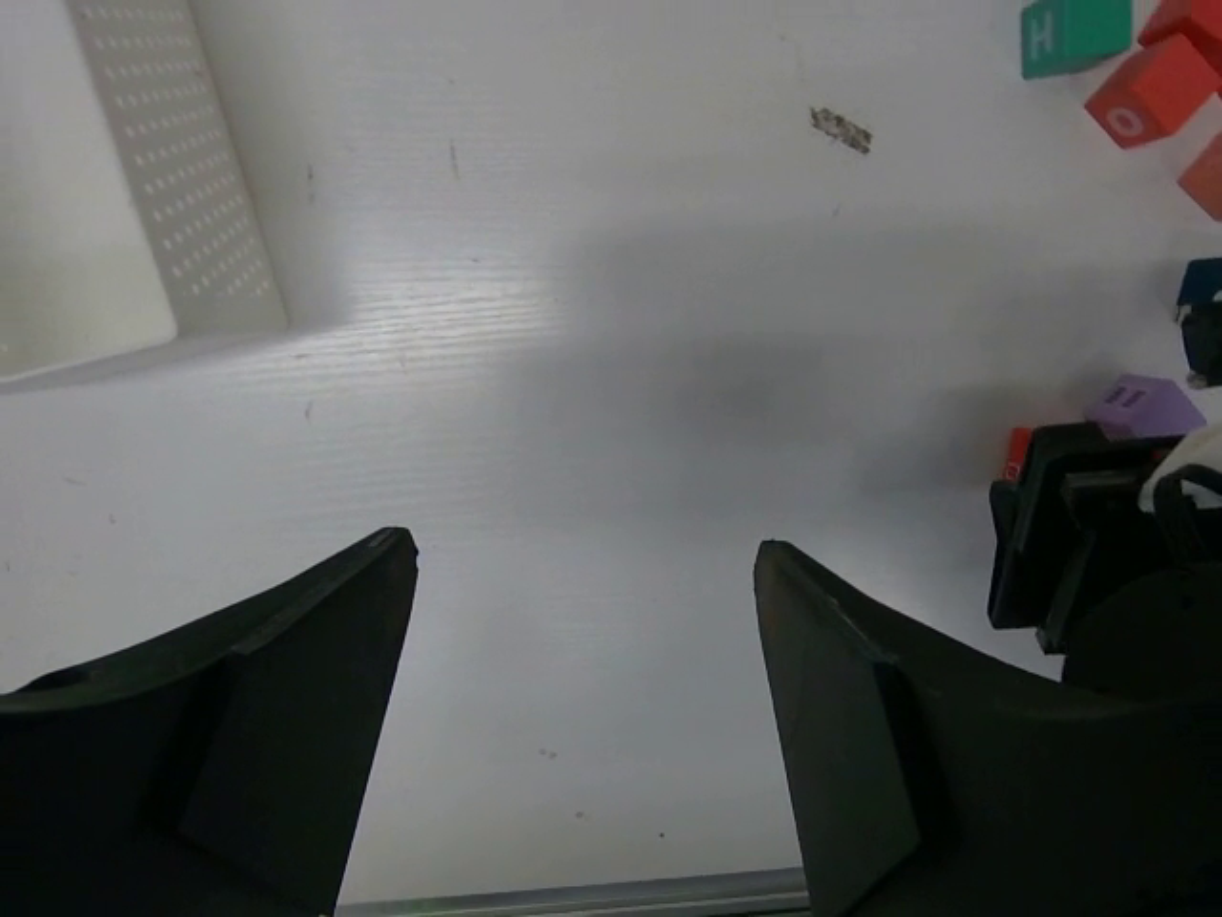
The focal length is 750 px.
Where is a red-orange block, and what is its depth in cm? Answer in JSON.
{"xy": [1159, 86], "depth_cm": 31.1}
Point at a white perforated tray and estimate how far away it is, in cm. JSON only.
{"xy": [146, 220], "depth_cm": 24.1}
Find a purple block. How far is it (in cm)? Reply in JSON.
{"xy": [1142, 405], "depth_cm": 34.2}
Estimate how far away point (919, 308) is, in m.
0.355
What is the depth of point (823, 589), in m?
0.110
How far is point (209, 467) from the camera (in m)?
0.353
